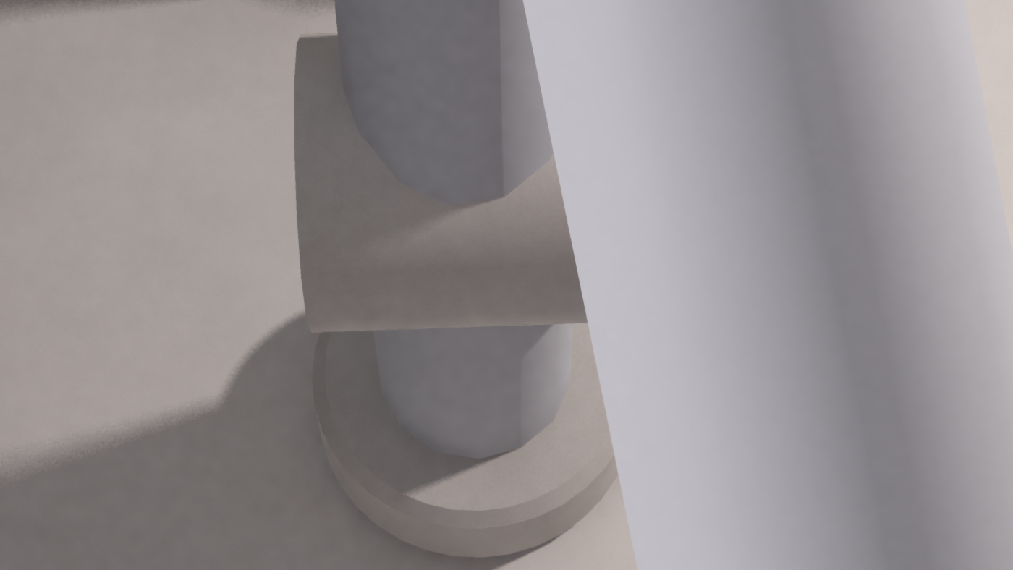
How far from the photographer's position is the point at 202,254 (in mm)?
766

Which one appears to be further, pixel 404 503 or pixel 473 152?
pixel 404 503

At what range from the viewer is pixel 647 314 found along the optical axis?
0.302 meters

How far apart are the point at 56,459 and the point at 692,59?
480 millimetres

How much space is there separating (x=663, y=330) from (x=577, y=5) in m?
0.041

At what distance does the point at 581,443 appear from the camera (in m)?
0.703

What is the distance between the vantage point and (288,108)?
0.787m

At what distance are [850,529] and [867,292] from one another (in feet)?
0.093

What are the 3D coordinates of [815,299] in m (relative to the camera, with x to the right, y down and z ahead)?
(0.037, 0.002, 0.293)

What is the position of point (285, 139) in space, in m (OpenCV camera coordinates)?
(-0.070, -0.046, 0.782)

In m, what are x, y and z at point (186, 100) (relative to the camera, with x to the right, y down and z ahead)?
(-0.103, -0.059, 0.788)

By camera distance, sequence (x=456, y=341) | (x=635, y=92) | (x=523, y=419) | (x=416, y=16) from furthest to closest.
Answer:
(x=523, y=419) → (x=456, y=341) → (x=416, y=16) → (x=635, y=92)

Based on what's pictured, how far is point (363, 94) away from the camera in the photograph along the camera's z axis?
55.0cm

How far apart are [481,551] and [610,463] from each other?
1.83 inches

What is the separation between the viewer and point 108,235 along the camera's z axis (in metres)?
0.769

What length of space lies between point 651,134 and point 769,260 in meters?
0.021

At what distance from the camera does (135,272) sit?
0.764 metres

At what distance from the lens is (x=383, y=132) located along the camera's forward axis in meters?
0.554

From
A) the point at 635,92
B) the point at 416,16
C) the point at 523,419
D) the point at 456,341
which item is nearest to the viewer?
the point at 635,92

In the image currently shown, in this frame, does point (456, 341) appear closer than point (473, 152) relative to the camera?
No

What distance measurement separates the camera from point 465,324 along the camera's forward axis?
23.48 inches

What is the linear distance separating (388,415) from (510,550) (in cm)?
5.5
